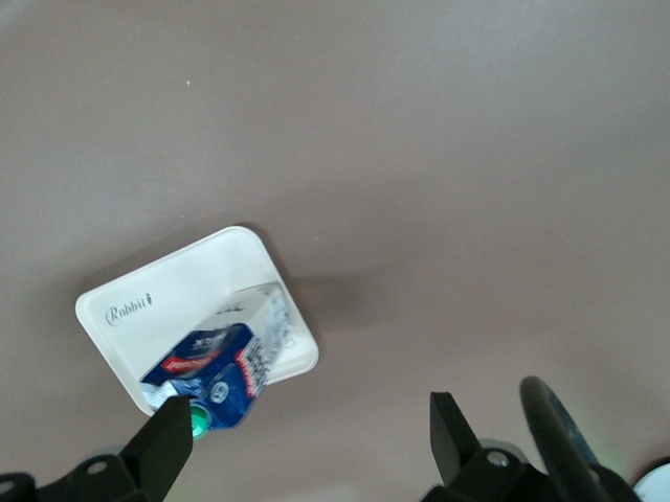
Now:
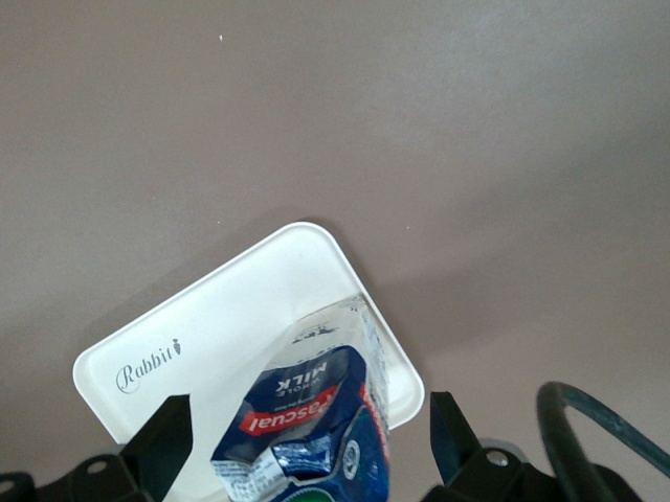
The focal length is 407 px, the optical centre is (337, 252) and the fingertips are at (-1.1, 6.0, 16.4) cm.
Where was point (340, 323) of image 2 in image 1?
[250, 304]
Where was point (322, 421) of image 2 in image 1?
[202, 370]
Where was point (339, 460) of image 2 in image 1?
[207, 392]
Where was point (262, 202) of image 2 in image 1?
[213, 207]
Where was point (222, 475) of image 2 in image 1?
[142, 390]
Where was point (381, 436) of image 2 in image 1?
[249, 381]
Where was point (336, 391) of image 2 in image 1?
[219, 353]
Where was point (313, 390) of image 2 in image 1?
[211, 349]
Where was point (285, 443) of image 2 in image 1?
[176, 379]
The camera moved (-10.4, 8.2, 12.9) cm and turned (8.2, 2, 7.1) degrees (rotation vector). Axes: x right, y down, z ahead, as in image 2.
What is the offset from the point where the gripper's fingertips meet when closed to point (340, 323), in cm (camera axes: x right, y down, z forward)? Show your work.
Match in image 1: (250, 304)
Lens distortion: small
Corrected for the turn = (250, 304) rotated by (-8.2, -2, -7.1) degrees = (243, 377)
Parallax in x = 243 − 340 = -97 px
Pixels from centre = 243 − 337 = -94 px
Depth = (focal length × move right − pixels from centre × move ahead) / parallax = (407 × (-10.4) − (-94) × 12.9) / (-97) = (-4232.8 − (-1212.6)) / (-97) = -3020.2 / (-97) = 31.1 cm
Right of the camera = (x − centre x) × depth / focal length = (340 − 337) × 31.1 / 407 = 0.2 cm
Down from the camera = (y − centre y) × depth / focal length = (323 − 252) × 31.1 / 407 = 5.4 cm
From the fingertips = (right, down, depth) − fingertips = (0.2, 5.4, 31.1) − (-1.1, 6.0, 16.4) = (1.3, -0.6, 14.7) cm
Between the fingers? no
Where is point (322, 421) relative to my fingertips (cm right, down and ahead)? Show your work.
Match in image 1: (202, 370)
Lens distortion: small
Corrected for the turn = (202, 370) rotated by (-8.2, -2, -7.1) degrees = (198, 456)
Parallax in x = 198 − 322 = -124 px
Pixels from centre = 198 − 337 = -139 px
Depth = (focal length × move right − pixels from centre × move ahead) / parallax = (407 × (-10.4) − (-139) × 12.9) / (-124) = (-4232.8 − (-1793.1)) / (-124) = -2439.7 / (-124) = 19.7 cm
Right of the camera = (x − centre x) × depth / focal length = (322 − 337) × 19.7 / 407 = -0.7 cm
Down from the camera = (y − centre y) × depth / focal length = (421 − 252) × 19.7 / 407 = 8.2 cm
From the fingertips = (right, down, depth) − fingertips = (-0.7, 8.2, 19.7) − (-1.1, 6.0, 16.4) = (0.4, 2.2, 3.3) cm
Between the fingers? no
